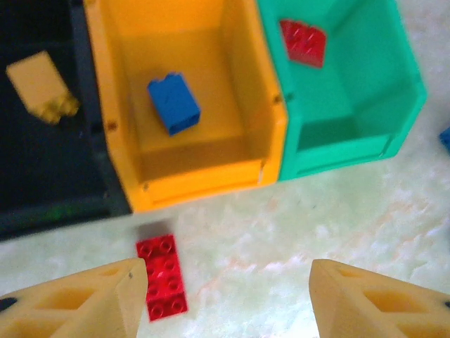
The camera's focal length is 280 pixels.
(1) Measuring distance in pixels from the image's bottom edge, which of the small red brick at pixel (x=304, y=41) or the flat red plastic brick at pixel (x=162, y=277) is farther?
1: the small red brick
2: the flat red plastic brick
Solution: 1: the small red brick
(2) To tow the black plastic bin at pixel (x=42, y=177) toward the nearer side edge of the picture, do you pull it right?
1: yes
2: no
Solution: 2: no
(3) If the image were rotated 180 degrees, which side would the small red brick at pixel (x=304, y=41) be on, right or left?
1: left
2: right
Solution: 1: left
